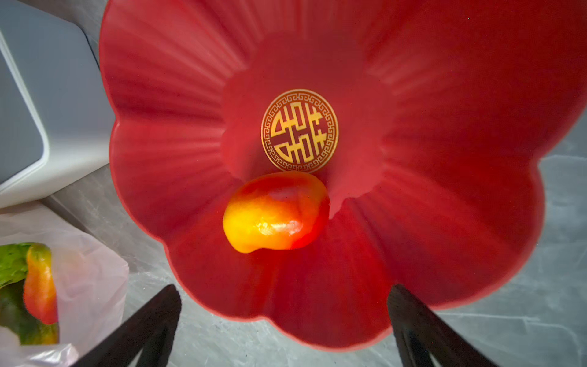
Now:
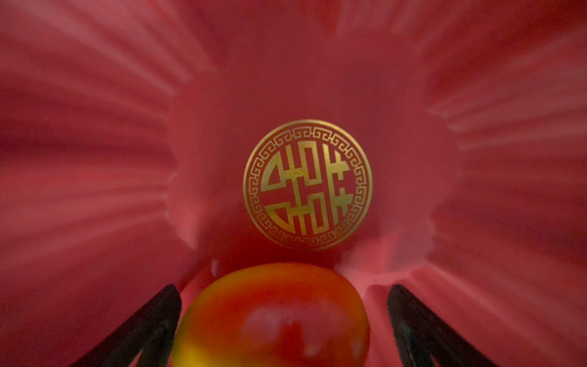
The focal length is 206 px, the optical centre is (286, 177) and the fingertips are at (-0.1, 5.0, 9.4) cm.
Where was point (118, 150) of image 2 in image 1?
[197, 117]
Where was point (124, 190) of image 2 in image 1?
[199, 139]
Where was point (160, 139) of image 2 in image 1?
[217, 110]
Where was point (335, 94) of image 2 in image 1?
[309, 72]
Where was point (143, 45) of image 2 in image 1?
[209, 61]
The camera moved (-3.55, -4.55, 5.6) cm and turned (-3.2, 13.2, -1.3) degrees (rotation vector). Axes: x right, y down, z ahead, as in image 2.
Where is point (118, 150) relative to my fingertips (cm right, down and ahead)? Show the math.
In image 1: (197, 117)
Lens distortion: small, but non-square pixels can throw off triangulation
Depth by eye ≈ 8.7 cm
Right of the camera = (x - centre x) * depth / focal length = (118 - 286) * 8.7 / 206 = -7.1 cm
Down from the camera = (y - centre y) * depth / focal length = (150 - 177) * 8.7 / 206 = -1.1 cm
Offset = (right, down, depth) - fingertips = (-7.1, -1.1, 8.7) - (-0.1, 5.0, 9.4) = (-7.0, -6.1, -0.7) cm
If I closed now, would that point be between the fingertips? no
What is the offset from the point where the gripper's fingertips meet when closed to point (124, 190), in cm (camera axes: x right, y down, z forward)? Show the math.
In image 1: (199, 139)
Lens distortion: small, but non-square pixels can throw off triangulation
Depth by eye ≈ 9.2 cm
Right of the camera = (x - centre x) * depth / focal length = (124 - 286) * 9.2 / 206 = -7.2 cm
Down from the camera = (y - centre y) * depth / focal length = (190 - 177) * 9.2 / 206 = 0.6 cm
Offset = (right, down, depth) - fingertips = (-7.2, 0.6, 9.2) - (-0.1, 5.0, 9.4) = (-7.1, -4.4, -0.2) cm
If I closed now, would that point be between the fingertips? no
